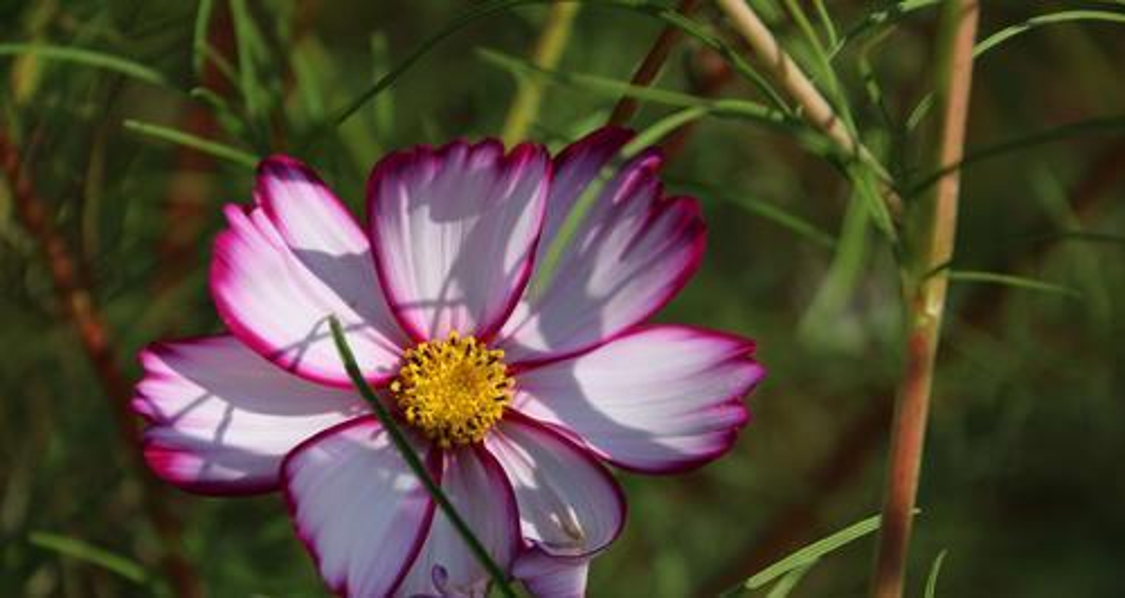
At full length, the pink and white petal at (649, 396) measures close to 3 centimeters.
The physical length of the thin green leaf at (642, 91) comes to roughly 3 centimeters.
